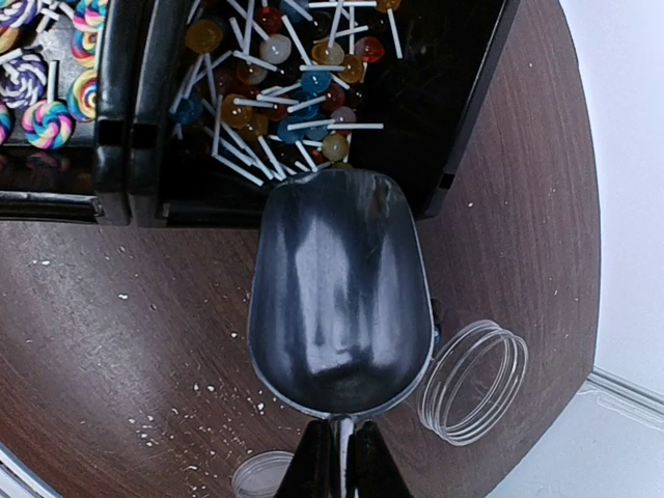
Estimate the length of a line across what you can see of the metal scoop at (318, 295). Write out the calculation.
True size: about 5.6 cm
Edge pixels: (251, 295), (429, 295)
Size in pixels = 429 - 251 = 178 px
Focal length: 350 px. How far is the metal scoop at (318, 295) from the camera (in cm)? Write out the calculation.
Distance from the camera = focal length * true size / size in pixels = 350 * 5.6 / 178 = 11.0 cm
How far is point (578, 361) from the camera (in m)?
0.508
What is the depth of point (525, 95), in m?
0.300
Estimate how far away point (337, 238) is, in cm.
11.2
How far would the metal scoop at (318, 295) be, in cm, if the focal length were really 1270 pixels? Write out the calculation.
Distance from the camera = focal length * true size / size in pixels = 1270 * 5.6 / 178 = 40.0 cm
